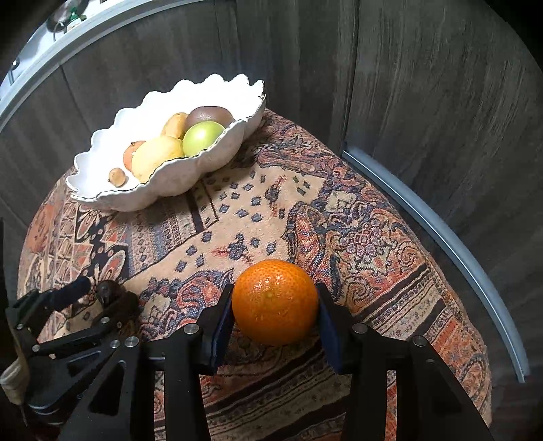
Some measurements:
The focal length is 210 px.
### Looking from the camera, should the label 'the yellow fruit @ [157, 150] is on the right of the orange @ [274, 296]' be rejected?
Yes.

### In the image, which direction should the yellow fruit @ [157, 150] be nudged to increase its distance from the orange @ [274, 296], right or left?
Left.

